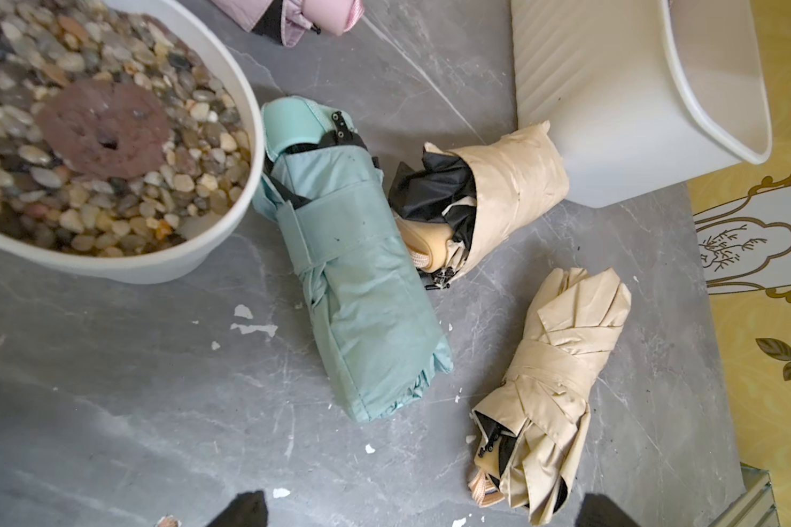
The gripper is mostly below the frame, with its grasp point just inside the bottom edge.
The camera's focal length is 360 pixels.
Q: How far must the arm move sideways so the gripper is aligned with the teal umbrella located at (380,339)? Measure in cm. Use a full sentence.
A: The lateral offset of the teal umbrella located at (380,339) from the gripper fingertips is 1.9 cm to the left.
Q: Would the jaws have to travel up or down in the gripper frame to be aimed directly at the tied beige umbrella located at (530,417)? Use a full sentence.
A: For pointing at the tied beige umbrella located at (530,417), the required vertical shift in the tool frame is down.
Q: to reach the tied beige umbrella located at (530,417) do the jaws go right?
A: Yep.
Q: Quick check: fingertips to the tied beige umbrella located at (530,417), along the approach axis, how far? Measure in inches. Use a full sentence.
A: Counting only the direction the gripper points, the tied beige umbrella located at (530,417) is ahead of the jaw tips by 4.8 in.
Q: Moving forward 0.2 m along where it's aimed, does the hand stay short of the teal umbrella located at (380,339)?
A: Nope.
